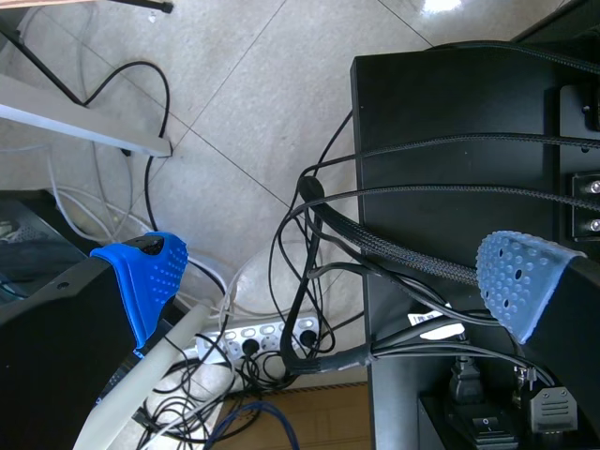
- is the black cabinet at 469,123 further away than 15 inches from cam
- No
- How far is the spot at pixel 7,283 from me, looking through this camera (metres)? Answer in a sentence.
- The z-distance from the camera to the spot at pixel 7,283 is 0.711 metres.
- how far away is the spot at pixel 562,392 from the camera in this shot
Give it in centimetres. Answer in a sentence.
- The depth of the spot at pixel 562,392 is 26.8 centimetres.
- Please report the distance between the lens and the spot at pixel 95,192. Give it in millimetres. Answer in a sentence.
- Looking through the camera, the spot at pixel 95,192 is about 823 millimetres away.
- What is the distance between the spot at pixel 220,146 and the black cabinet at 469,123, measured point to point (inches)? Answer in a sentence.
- The black cabinet at 469,123 lies at a distance from the spot at pixel 220,146 of about 23.7 inches.
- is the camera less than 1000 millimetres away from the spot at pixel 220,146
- Yes
